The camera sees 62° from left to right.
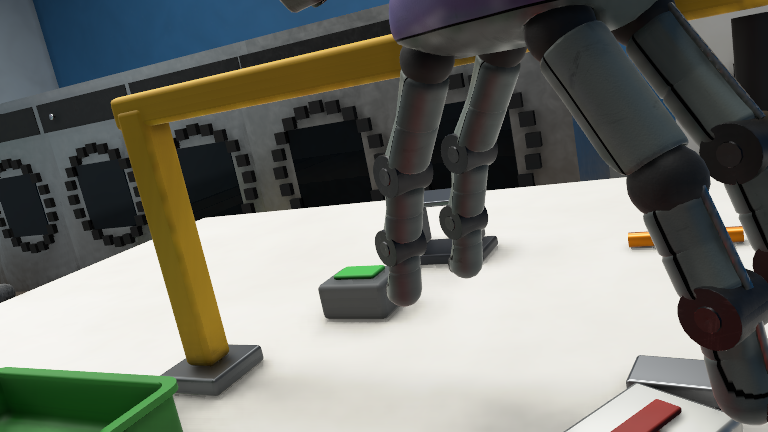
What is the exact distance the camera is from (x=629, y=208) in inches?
24.26

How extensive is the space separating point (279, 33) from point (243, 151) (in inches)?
23.71

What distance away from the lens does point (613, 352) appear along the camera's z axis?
1.143 ft

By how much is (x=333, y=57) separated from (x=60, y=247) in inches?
160.14

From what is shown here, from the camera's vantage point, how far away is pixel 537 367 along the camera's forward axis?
1.144ft

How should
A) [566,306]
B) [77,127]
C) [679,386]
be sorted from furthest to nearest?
1. [77,127]
2. [566,306]
3. [679,386]

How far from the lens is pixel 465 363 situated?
0.370 metres

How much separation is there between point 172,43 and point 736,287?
5.355 metres

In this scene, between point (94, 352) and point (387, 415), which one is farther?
point (94, 352)

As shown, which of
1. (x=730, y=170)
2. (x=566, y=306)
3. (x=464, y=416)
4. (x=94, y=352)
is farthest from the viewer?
(x=94, y=352)

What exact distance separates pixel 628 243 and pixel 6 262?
14.849ft

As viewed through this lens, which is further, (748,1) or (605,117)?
(748,1)

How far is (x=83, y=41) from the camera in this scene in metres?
5.418

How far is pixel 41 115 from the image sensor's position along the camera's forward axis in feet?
11.814

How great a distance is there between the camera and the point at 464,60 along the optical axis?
0.920ft

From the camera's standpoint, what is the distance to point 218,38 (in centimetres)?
481.5

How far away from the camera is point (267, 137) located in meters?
2.980

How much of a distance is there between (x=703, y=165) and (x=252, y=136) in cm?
297.0

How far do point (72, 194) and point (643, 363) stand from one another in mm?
3894

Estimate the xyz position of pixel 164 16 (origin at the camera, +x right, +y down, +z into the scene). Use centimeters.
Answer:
(-172.4, -156.7, 497.5)

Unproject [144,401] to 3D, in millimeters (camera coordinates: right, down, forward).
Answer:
(-122, 94, 322)

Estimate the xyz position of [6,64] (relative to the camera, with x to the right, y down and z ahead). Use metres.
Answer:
(-3.151, -1.265, 5.289)

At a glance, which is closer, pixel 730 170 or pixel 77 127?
pixel 730 170
